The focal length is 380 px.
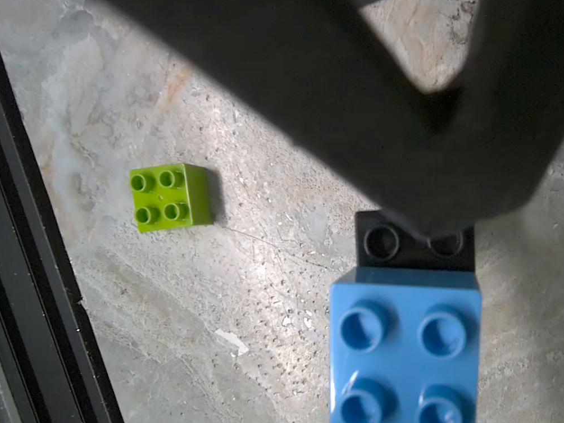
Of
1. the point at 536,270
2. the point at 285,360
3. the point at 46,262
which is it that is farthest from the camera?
the point at 46,262

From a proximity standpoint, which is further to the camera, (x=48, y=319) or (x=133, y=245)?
(x=48, y=319)

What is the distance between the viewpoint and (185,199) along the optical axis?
23.7 cm

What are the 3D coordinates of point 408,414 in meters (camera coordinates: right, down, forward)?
(0.023, 0.036, 0.065)

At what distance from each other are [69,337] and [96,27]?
0.17 metres

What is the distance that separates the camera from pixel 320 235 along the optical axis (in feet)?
0.74

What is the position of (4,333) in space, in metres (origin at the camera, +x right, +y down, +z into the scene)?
(-0.167, 0.075, 0.296)

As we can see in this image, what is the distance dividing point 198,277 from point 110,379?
0.293 feet

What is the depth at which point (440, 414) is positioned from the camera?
63mm

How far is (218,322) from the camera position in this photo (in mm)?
250

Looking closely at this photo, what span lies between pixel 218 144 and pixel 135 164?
0.05 metres

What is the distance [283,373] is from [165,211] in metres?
0.11

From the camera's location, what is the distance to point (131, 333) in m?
0.27

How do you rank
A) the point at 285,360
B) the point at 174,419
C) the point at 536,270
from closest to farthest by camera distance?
the point at 536,270
the point at 285,360
the point at 174,419

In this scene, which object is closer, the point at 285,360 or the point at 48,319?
the point at 285,360

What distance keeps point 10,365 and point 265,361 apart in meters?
0.17

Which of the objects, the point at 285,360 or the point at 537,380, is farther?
the point at 285,360

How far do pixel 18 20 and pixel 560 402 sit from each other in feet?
1.24

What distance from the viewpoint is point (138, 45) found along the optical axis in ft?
0.85

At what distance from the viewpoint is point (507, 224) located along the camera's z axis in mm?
185

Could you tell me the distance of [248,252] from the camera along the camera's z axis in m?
0.24

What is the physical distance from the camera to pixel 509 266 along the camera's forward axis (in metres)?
0.18

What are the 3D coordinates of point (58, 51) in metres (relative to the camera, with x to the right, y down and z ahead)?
(-0.121, -0.084, 0.276)
